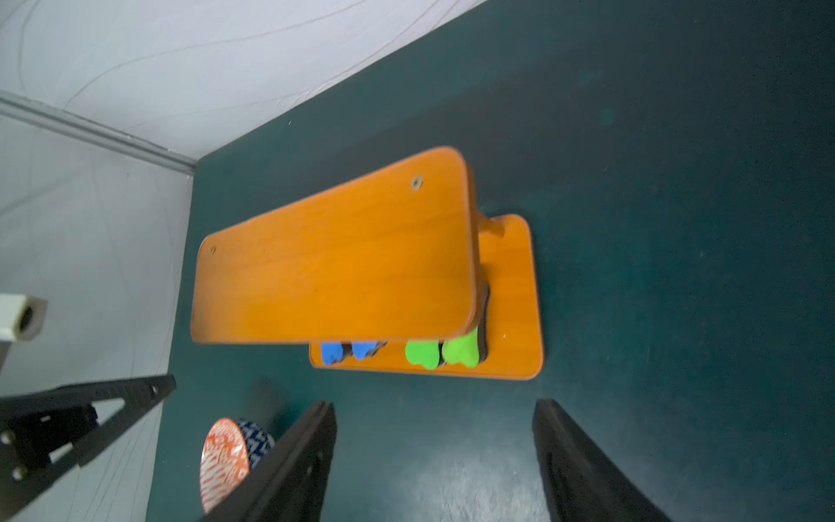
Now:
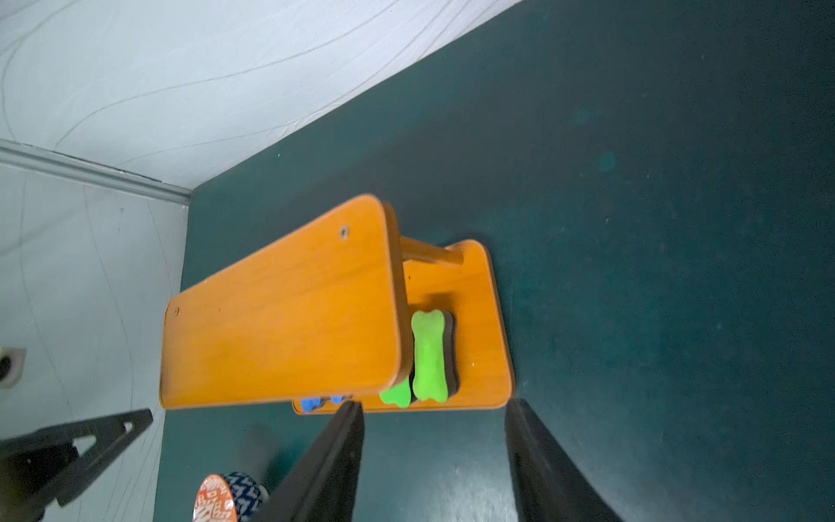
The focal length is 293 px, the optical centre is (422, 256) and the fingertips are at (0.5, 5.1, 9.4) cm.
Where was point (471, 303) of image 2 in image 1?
[506, 277]
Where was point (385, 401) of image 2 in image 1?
[411, 361]
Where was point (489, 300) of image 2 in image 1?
[527, 275]
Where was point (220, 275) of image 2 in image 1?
[266, 216]
